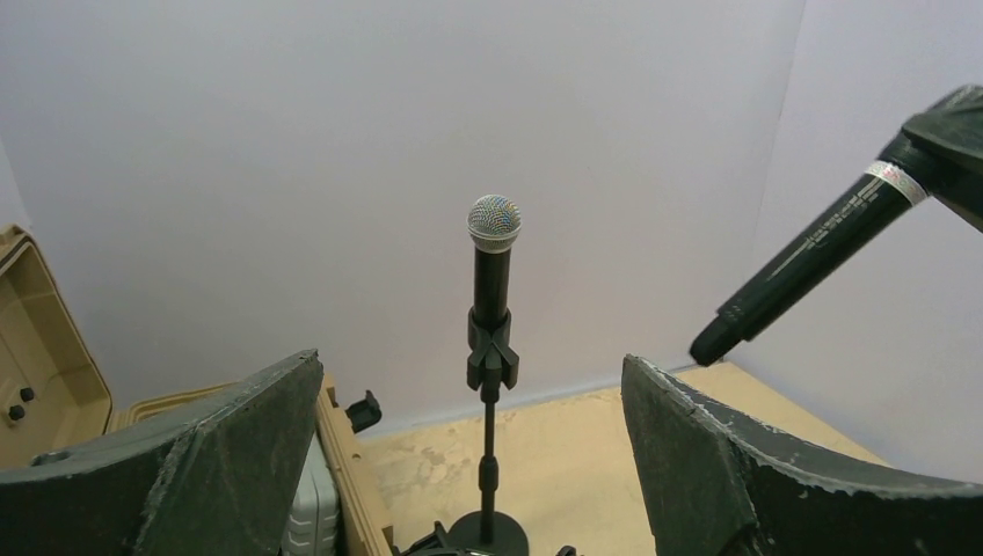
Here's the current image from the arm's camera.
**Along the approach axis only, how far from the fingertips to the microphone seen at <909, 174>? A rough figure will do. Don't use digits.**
seventeen centimetres

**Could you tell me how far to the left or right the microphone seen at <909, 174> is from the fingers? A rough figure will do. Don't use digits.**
twenty-six centimetres to the right

